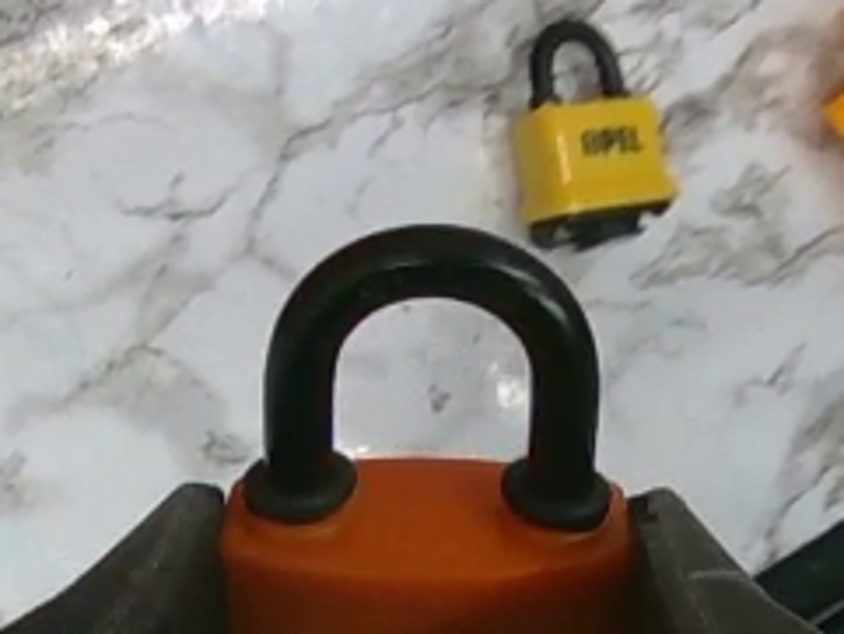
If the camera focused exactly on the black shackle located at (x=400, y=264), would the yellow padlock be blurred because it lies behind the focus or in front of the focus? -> behind the focus
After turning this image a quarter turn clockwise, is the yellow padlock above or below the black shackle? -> below
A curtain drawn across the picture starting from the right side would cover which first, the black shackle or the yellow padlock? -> the yellow padlock
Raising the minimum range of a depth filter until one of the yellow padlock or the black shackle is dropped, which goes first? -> the black shackle
